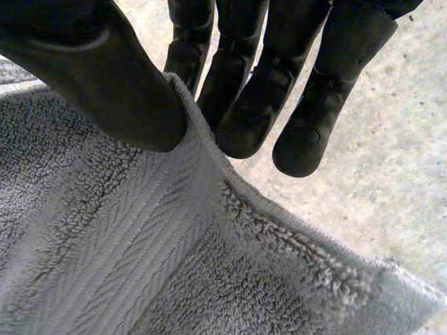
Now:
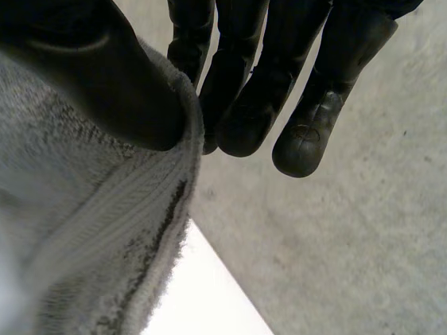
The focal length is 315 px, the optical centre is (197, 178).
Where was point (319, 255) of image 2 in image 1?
out of view
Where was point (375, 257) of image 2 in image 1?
out of view
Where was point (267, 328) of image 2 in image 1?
out of view
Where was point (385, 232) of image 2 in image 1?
out of view
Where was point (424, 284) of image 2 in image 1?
out of view
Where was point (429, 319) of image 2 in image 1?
out of view
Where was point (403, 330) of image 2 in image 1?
out of view
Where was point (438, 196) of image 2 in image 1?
out of view
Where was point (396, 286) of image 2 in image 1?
out of view
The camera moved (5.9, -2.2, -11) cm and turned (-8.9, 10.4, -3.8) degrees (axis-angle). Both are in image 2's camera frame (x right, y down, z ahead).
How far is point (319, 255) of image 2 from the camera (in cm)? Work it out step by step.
Same point in image 1: out of view, so can't triangulate
Depth ≈ 63.3 cm
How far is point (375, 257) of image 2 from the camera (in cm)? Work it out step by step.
Same point in image 1: out of view, so can't triangulate
Depth ≈ 59.0 cm
